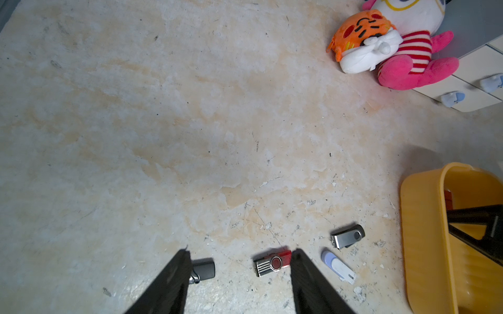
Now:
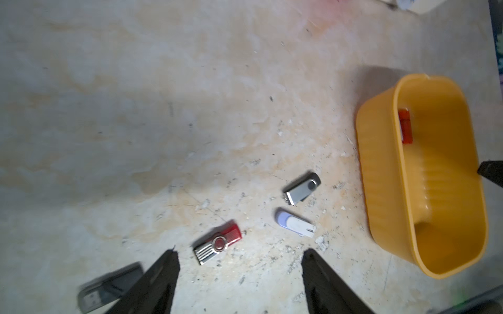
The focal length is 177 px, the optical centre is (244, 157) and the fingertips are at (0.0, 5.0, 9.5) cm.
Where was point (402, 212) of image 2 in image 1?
[444, 285]
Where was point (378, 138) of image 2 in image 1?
[423, 209]
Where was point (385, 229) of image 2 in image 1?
[425, 298]
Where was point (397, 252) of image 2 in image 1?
out of view
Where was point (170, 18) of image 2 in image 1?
[268, 84]
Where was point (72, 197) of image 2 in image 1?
[181, 192]
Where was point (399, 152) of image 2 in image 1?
[444, 225]
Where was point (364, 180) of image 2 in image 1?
[404, 245]
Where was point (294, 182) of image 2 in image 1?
[341, 229]
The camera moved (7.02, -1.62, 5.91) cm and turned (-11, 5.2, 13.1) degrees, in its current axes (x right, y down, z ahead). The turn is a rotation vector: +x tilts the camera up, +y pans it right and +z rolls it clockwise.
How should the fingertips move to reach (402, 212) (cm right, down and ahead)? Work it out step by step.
Match in image 1: (444, 285)
Lens distortion: small, but non-square pixels can throw off triangulation
Estimated depth: about 21.9 cm
Right of the camera: about 19.6 cm
Down from the camera: about 6.5 cm
From the fingertips = (right, down, depth) - fingertips = (19.6, 6.5, 21.9) - (0.0, 5.0, 9.5) = (19.6, 1.5, 12.4) cm
Between the fingers? no
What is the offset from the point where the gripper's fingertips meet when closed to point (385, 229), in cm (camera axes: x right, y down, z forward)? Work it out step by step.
Match in image 1: (425, 298)
Lens distortion: small, but non-square pixels can throw off triangulation
Estimated depth: about 24.4 cm
Right of the camera: about 19.6 cm
Down from the camera: about 9.4 cm
From the fingertips = (right, down, depth) - fingertips = (19.6, 9.4, 24.4) - (0.0, 5.0, 9.5) = (19.6, 4.4, 14.9) cm
Between the fingers? no
